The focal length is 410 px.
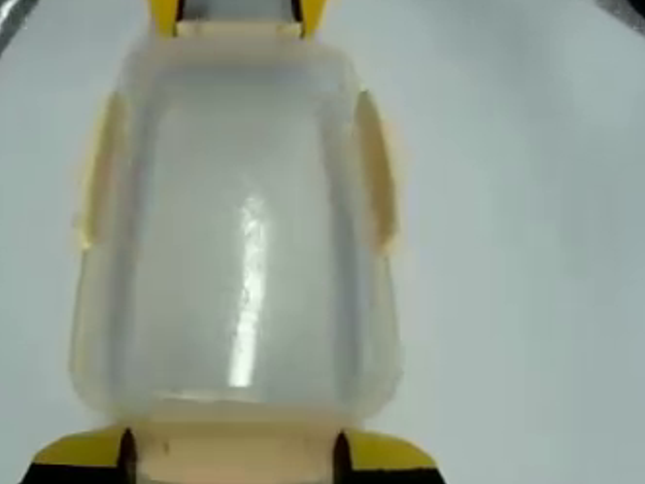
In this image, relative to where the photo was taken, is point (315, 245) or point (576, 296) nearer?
point (315, 245)

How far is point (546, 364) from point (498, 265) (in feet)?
0.19

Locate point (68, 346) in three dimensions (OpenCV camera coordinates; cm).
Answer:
(-10.5, 4.5, 14.5)

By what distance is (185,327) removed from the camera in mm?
159

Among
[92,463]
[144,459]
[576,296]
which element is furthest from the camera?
[576,296]

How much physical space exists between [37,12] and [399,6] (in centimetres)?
28.5

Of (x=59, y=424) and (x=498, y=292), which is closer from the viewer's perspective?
(x=59, y=424)

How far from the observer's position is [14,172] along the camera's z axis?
172 millimetres

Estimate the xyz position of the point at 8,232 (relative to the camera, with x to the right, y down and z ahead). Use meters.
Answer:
(-0.151, -0.006, 0.159)

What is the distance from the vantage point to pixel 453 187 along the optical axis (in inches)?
8.52

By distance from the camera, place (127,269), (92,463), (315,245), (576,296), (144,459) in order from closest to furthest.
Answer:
(92,463), (144,459), (127,269), (315,245), (576,296)

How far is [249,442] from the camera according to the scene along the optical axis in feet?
0.37

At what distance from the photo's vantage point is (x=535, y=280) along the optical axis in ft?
0.67

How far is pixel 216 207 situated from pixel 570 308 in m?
0.20

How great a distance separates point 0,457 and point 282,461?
0.12 meters

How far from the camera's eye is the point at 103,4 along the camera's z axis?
23.8 cm

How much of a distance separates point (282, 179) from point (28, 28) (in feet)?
0.77

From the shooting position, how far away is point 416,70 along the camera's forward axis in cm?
25.2

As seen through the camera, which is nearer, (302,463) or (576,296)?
(302,463)

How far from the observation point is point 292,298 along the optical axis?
0.17m

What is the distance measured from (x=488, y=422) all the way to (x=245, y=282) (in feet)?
0.43

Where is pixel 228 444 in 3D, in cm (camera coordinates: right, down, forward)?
(-2.6, 6.1, 11.1)

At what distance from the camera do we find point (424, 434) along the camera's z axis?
162mm
